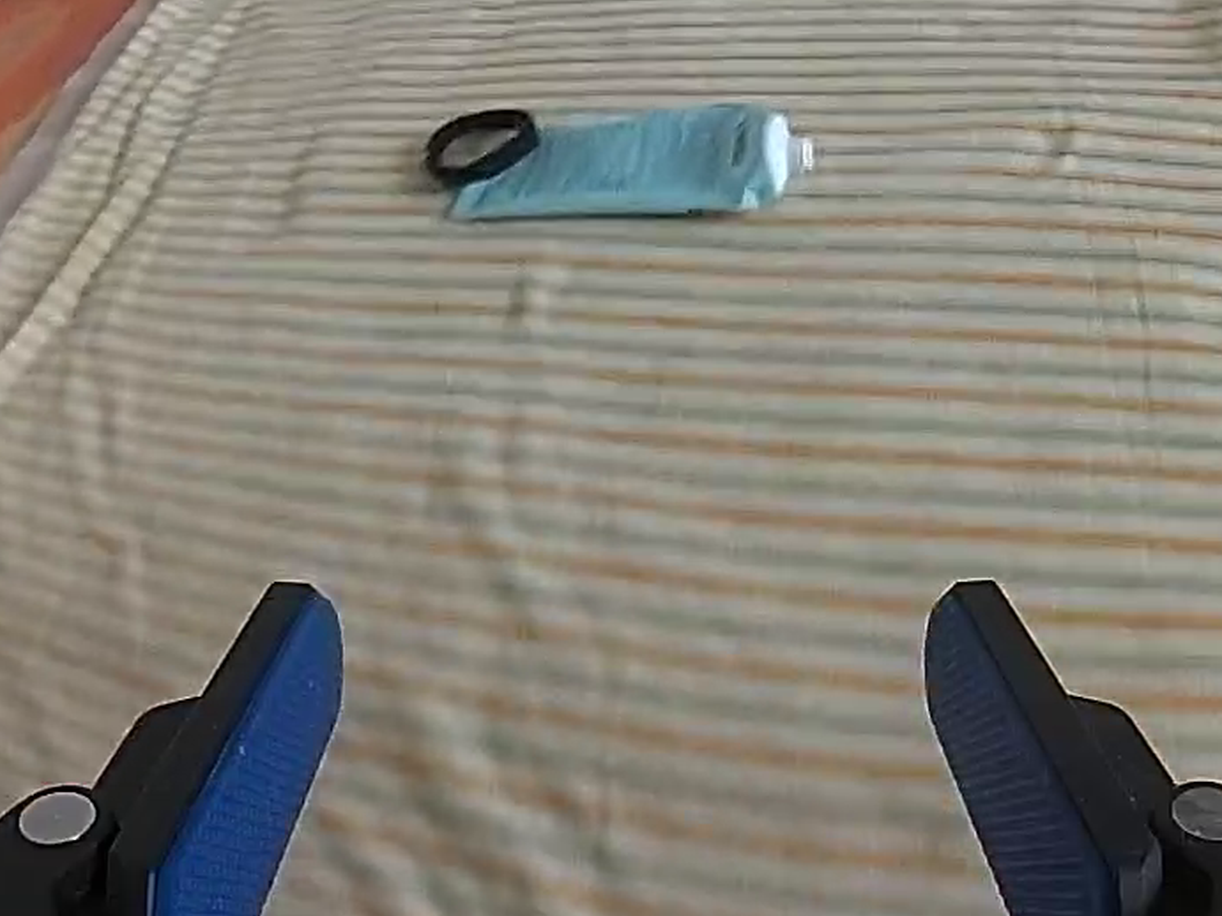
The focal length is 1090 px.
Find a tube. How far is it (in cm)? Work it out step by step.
Pixel: (632, 168)
Edge pixels: (500, 174), (810, 151)
Span in the image = √((810 − 500)² + (174 − 151)²) = 311 px
Actual span ≈ 9.4 cm
Distance = focal length × actual span ÷ span in the image = 1090 × 9.4 ÷ 311 = 32.9 cm
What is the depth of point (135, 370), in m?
0.324
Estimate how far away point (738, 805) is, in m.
0.202
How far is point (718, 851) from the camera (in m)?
0.197
